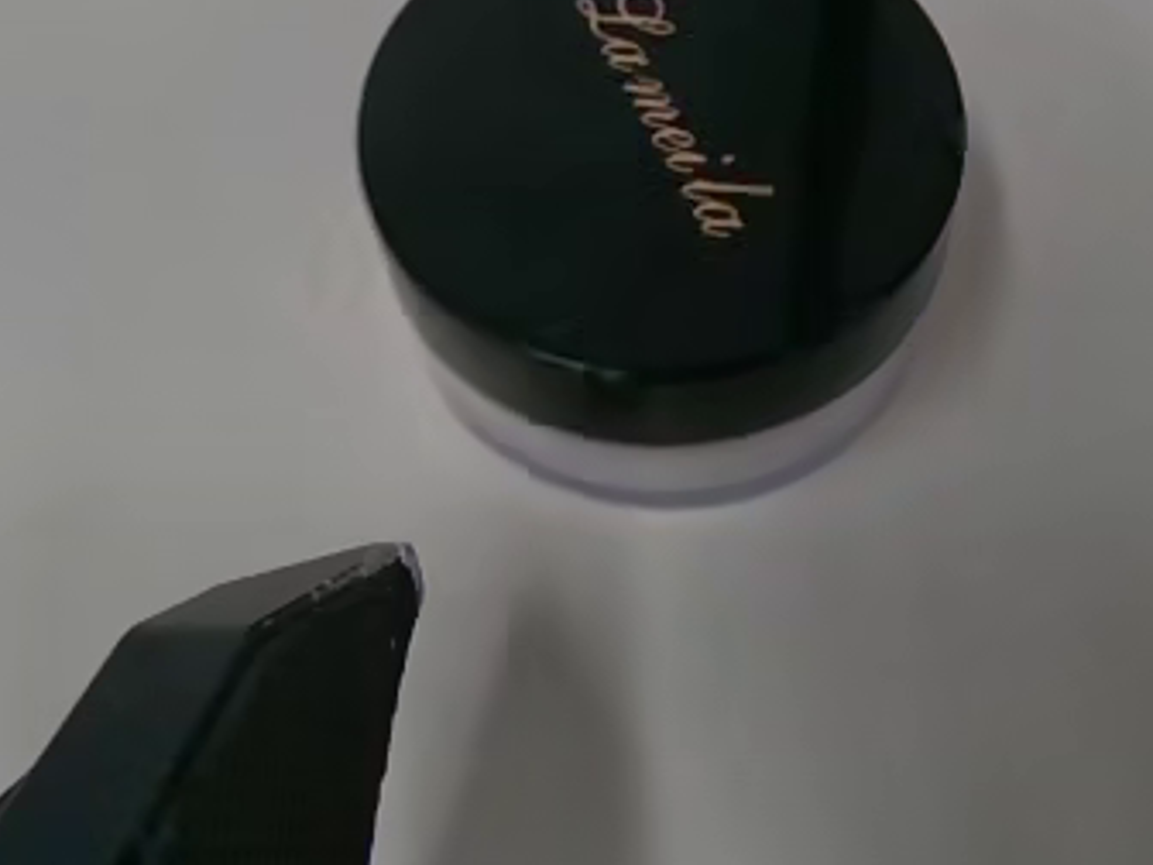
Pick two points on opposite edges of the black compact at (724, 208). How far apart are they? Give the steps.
Actual span ≈ 4.9 cm
Opposite edges: (362, 118), (938, 262)
Span in the image = sqrt((938 - 362)^2 + (262 - 118)^2) = 594 px
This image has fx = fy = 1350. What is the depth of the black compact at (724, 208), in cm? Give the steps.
Distance from the camera = focal length * actual span / span in the image = 1350 * 4.9 / 594 = 11.1 cm
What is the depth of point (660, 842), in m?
0.110
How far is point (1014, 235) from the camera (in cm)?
13.6
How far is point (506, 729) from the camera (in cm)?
11.4
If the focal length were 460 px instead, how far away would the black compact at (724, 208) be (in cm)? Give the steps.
Distance from the camera = focal length * actual span / span in the image = 460 * 4.9 / 594 = 3.8 cm
